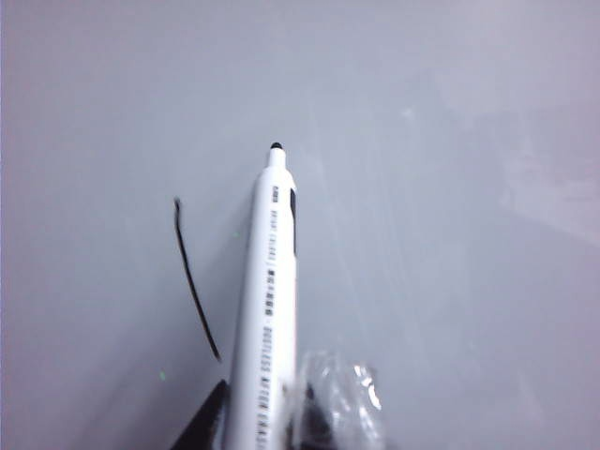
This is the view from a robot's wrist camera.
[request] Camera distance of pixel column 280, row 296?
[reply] Close to 10.9 cm.
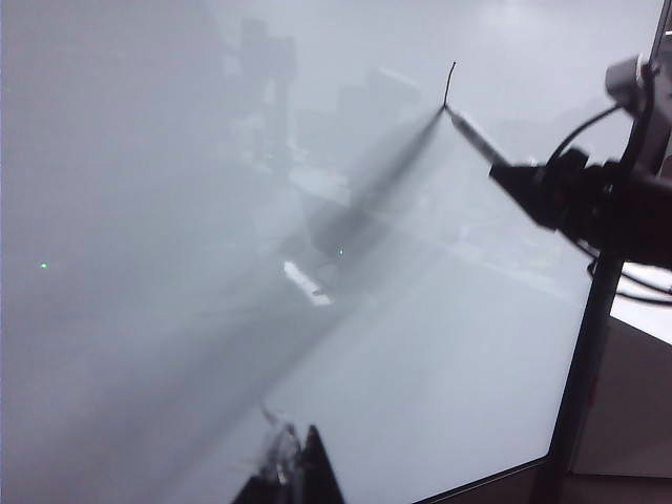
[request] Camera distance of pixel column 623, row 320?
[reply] Close to 108.2 cm.
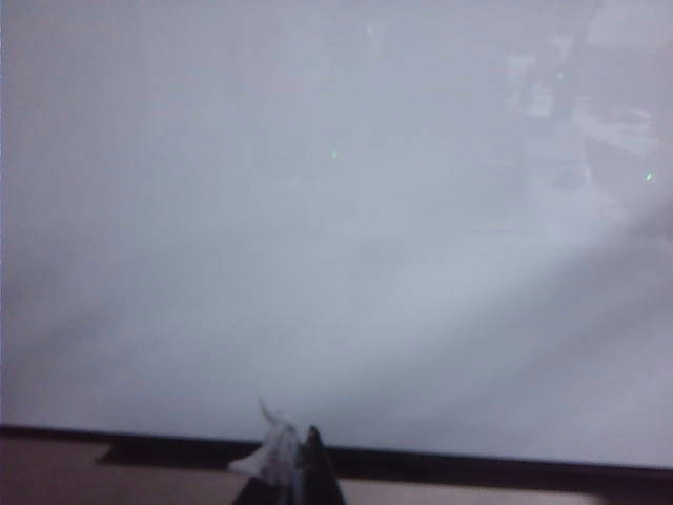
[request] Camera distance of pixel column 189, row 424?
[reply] Close to 50.0 cm.
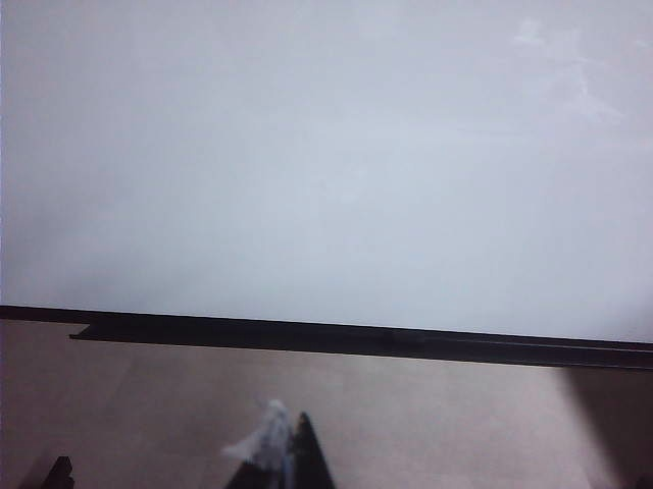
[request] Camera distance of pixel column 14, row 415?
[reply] Close to 118.5 cm.
